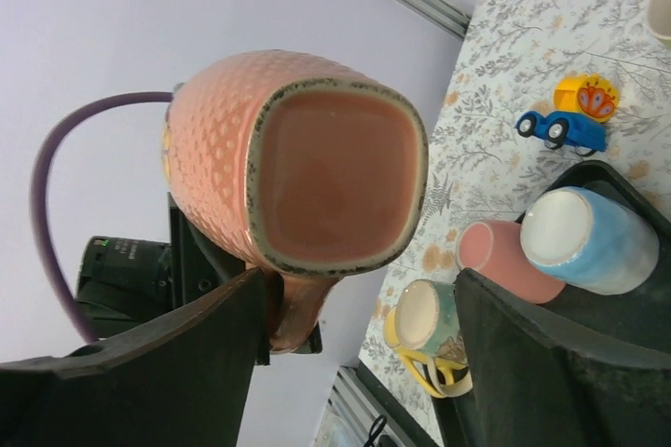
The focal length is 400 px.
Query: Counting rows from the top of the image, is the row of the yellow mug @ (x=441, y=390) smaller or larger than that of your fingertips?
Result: Larger
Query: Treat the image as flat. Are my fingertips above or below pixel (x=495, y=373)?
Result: Above
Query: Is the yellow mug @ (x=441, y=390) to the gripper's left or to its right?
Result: Right
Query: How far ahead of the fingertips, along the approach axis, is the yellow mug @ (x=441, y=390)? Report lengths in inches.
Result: 2.9 in
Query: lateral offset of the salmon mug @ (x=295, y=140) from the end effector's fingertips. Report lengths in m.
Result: 0.014 m to the left
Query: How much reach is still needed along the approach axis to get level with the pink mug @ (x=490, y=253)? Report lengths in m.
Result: 0.155 m
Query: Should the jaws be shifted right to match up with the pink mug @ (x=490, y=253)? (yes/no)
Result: Yes
